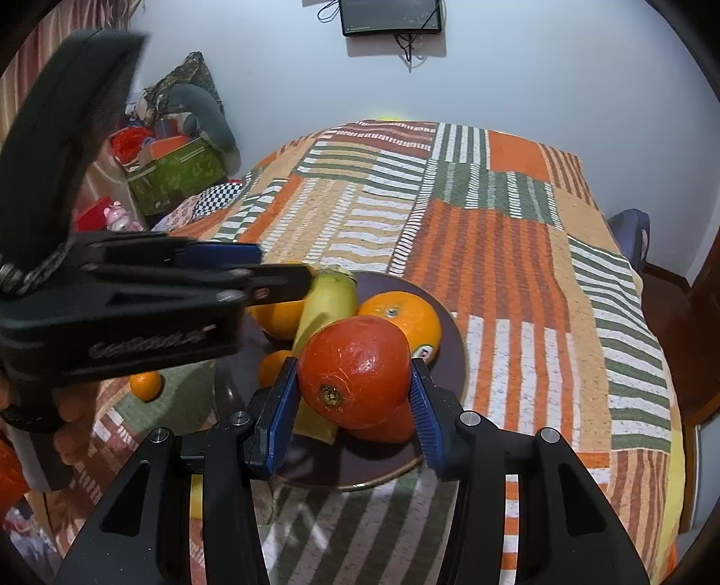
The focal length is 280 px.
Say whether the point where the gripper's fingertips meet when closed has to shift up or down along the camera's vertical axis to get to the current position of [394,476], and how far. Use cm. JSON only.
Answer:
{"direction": "down", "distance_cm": 6.5}

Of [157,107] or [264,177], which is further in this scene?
[157,107]

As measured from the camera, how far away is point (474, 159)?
395 mm

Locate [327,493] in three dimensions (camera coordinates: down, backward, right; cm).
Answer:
(11.7, -13.7, -1.4)

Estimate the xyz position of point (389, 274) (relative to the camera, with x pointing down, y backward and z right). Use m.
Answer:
(-0.023, -0.262, 0.037)

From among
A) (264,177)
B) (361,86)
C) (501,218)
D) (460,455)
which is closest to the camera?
(460,455)

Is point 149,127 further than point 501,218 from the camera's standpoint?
Yes

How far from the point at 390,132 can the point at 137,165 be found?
1399mm

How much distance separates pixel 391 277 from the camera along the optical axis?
0.845 feet

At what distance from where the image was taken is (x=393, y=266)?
28.3 centimetres

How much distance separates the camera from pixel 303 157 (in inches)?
16.68

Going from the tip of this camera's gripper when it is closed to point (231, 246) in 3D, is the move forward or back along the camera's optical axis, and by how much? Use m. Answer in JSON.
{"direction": "forward", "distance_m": 0.025}

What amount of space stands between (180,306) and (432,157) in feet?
1.506

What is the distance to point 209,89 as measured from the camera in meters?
1.029

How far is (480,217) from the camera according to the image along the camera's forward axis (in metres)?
0.317

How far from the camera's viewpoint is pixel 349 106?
104.1 centimetres

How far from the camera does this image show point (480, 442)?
0.201 feet

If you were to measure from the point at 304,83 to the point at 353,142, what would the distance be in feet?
3.096

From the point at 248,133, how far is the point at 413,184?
131.4 cm

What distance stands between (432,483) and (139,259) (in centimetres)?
20.4

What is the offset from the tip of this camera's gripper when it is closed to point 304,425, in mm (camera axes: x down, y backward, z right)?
(32, -9, -26)

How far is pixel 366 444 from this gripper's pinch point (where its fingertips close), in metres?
0.058

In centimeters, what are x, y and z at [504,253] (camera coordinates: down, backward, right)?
(-5.1, -27.9, 17.3)

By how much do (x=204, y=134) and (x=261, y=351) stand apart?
4.912 feet

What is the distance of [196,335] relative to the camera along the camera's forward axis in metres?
0.066

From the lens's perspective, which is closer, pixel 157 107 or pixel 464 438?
pixel 464 438

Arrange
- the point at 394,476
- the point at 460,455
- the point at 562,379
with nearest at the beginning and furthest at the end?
the point at 460,455 → the point at 394,476 → the point at 562,379
